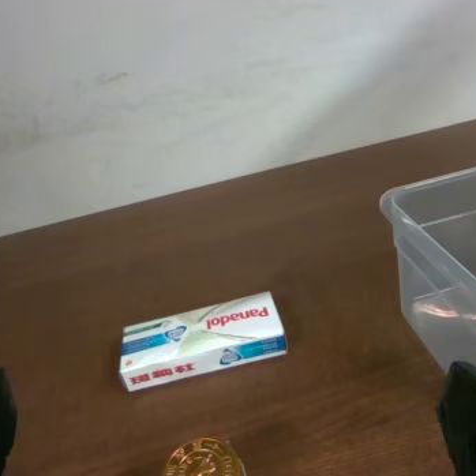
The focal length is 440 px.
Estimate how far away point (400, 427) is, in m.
0.263
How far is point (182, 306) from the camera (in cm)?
41.1
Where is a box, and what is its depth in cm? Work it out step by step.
Pixel: (220, 337)
Endpoints: (120, 361), (280, 322)
Size in pixels = √((280 - 120)² + (361 - 322)²) = 165 px
True size ≈ 12.2 cm
Distance from the camera = focal length × true size / size in pixels = 440 × 12.2 / 165 = 32.5 cm
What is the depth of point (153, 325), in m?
0.349
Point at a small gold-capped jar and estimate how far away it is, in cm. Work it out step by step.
Pixel: (198, 453)
Endpoints: (171, 456), (238, 456)
Size in pixels = 238 - 171 = 67 px
True size ≈ 3.4 cm
Distance from the camera = focal length × true size / size in pixels = 440 × 3.4 / 67 = 22.3 cm
